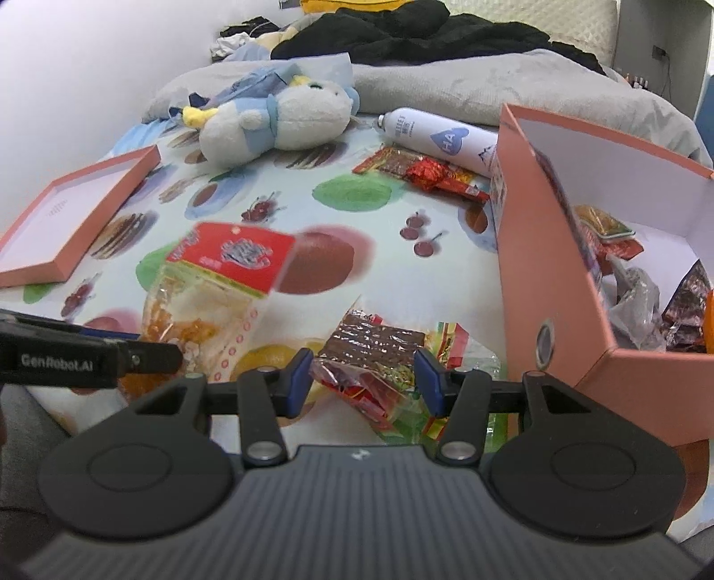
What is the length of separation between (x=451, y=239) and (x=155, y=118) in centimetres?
86.9

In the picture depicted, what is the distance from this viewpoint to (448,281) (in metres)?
0.28

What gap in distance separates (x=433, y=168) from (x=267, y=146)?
0.24m

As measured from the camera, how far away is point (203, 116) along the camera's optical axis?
1.250 ft

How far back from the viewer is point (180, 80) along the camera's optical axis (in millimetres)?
707

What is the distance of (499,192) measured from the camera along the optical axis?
305 millimetres

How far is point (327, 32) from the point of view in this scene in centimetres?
62.6

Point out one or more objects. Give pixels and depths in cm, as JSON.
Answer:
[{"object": "orange box", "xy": [554, 277], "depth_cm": 14.5}, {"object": "bottle", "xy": [437, 138], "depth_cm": 40.0}]

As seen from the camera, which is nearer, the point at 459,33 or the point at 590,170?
the point at 590,170

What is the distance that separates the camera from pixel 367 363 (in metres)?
0.14

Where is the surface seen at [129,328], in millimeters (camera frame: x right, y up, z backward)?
(-210, -46, -242)

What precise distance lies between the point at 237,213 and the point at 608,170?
44.6 centimetres

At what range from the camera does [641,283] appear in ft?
0.66

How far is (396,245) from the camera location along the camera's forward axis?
31.1cm

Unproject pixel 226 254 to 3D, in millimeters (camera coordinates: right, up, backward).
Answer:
(-85, 14, -193)

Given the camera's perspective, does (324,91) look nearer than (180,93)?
Yes

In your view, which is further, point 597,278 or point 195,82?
point 195,82

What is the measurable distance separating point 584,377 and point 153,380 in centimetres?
21.7
